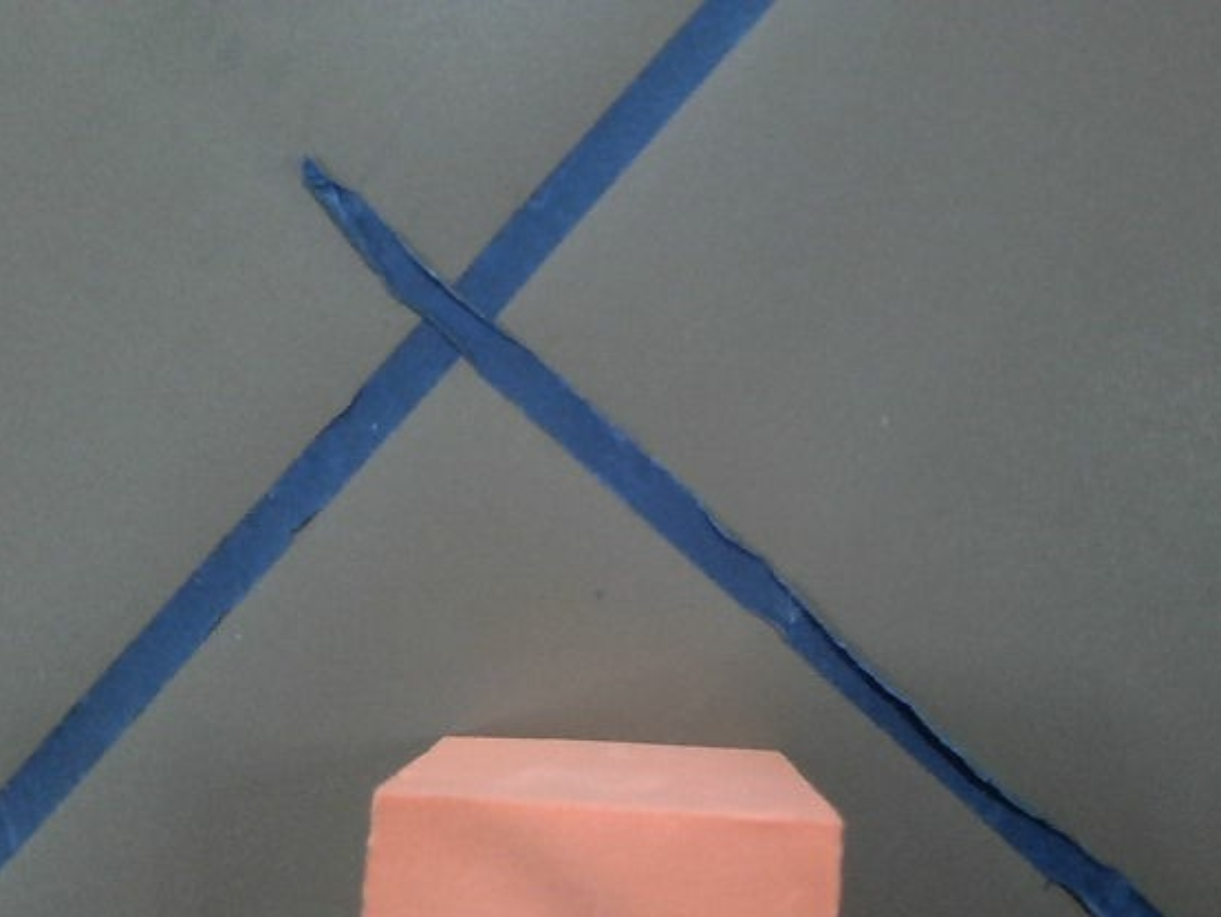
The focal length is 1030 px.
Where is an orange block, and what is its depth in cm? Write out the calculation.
Position in the image: (576, 898)
Edges: (363, 896), (835, 908)
Apparent span = √((835 − 363)² + (908 − 896)²) = 472 px
True span ≈ 5.8 cm
Depth = focal length × true span ÷ apparent span = 1030 × 5.8 ÷ 472 = 12.7 cm
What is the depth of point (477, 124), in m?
0.191
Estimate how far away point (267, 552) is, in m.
0.188
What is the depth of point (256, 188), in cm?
18.9
